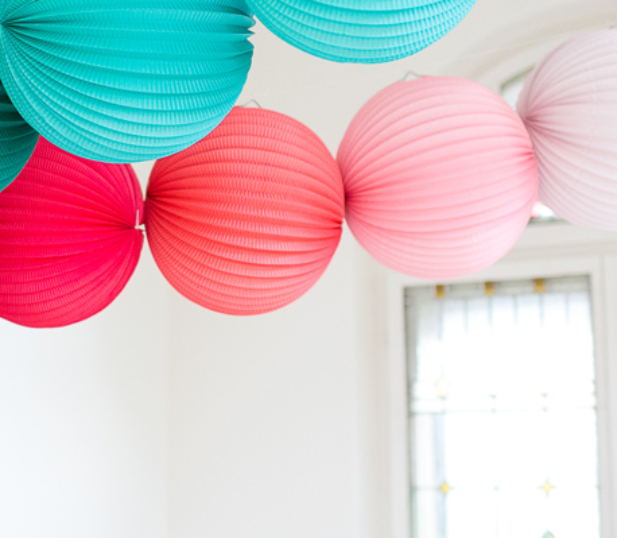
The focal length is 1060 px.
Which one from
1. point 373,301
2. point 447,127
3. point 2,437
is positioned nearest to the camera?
point 447,127

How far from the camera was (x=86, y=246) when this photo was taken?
5.77 feet

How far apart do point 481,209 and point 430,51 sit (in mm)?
1889

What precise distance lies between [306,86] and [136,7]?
2.29m

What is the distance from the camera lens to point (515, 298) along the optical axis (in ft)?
11.2

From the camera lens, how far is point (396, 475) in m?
3.45

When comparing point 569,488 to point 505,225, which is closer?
point 505,225

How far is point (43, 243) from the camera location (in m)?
1.73

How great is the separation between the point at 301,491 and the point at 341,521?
0.56 feet

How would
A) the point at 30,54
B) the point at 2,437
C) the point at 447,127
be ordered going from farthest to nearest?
the point at 2,437 → the point at 447,127 → the point at 30,54

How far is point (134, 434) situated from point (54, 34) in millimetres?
2322

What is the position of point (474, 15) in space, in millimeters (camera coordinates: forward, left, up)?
(3446, -546, 831)

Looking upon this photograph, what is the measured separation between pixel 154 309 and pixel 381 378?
2.67 feet

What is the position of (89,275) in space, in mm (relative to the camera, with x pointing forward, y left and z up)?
(1787, 359, -11)

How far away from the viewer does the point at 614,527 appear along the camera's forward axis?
3.16 m

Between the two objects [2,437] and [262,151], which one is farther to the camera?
[2,437]

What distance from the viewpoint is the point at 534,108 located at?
1770 mm

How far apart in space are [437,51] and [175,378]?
142 centimetres

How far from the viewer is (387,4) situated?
4.37ft

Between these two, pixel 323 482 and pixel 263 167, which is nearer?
pixel 263 167

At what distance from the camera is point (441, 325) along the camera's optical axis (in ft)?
11.5

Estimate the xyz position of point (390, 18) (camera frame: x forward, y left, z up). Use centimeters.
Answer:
(135, -10, 32)

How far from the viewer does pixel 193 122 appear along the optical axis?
1442mm
